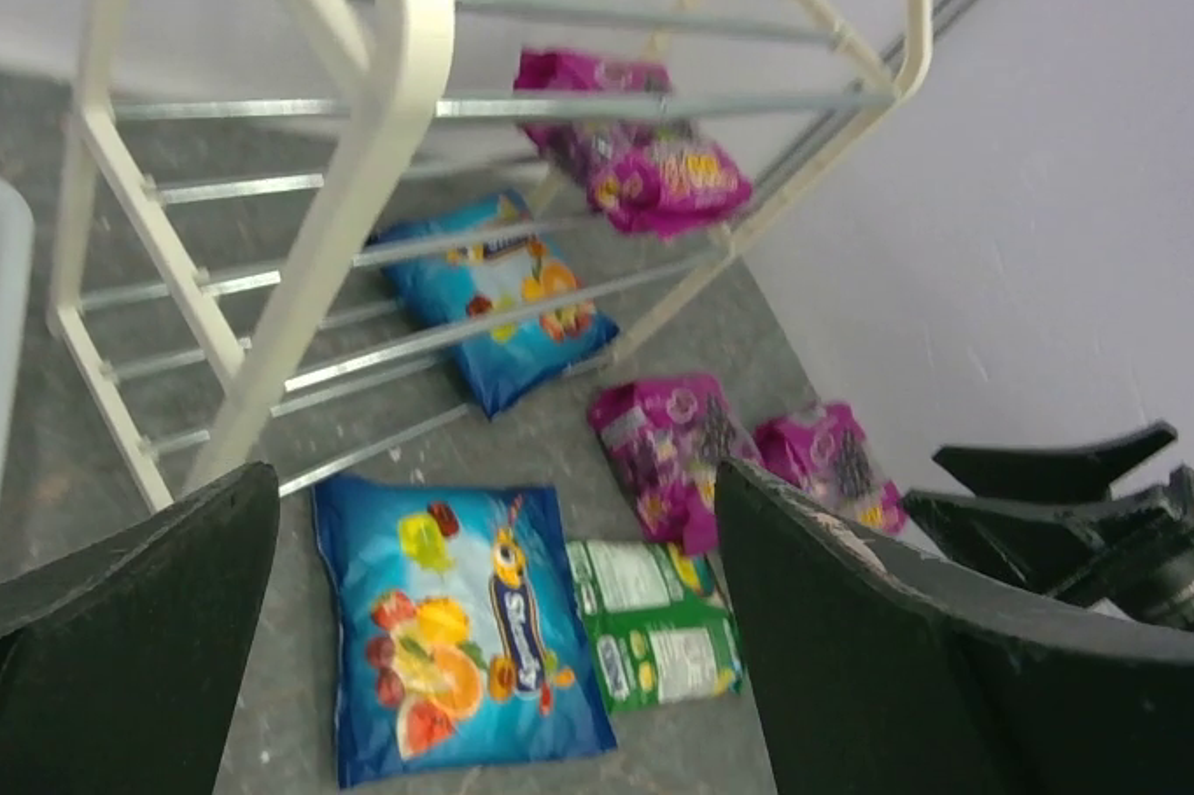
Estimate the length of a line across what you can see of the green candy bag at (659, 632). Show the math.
True span ~ 12.2 cm
Edges: (642, 543), (673, 701)
Span in pixels = sqrt((673 - 642)**2 + (701 - 543)**2) = 161 px
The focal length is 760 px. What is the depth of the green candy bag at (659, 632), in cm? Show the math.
Distance from the camera = focal length * true span / span in pixels = 760 * 12.2 / 161 = 57.6 cm
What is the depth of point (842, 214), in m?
0.97
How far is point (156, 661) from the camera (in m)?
0.10
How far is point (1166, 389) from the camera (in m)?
0.70
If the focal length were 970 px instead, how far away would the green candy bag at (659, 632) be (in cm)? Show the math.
Distance from the camera = focal length * true span / span in pixels = 970 * 12.2 / 161 = 73.5 cm
